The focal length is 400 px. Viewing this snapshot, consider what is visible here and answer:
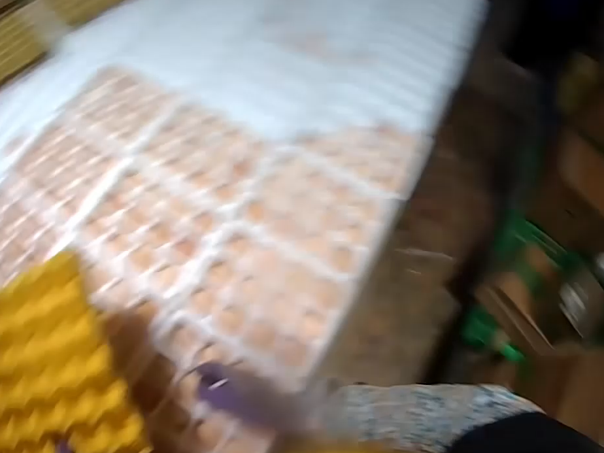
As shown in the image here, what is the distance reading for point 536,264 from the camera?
4.330ft

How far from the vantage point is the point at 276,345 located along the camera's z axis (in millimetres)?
629

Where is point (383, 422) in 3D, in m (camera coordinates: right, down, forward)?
(0.086, 0.203, 0.378)

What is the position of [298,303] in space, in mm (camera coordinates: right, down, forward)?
(-6, 128, 660)

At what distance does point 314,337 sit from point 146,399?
0.969 feet

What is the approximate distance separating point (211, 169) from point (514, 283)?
45.24 inches

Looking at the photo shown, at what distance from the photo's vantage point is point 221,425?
577 millimetres

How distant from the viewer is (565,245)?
4.394 ft

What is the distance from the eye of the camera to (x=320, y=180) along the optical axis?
2.477ft

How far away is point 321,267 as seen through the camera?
2.247 feet

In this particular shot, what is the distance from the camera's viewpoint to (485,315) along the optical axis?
1321 mm

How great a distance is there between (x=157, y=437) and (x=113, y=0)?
42.48 inches

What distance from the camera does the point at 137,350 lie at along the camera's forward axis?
1.969ft

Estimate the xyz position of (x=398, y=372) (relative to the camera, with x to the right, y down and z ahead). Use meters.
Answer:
(0.367, 0.551, 1.430)

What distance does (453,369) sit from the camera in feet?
4.50
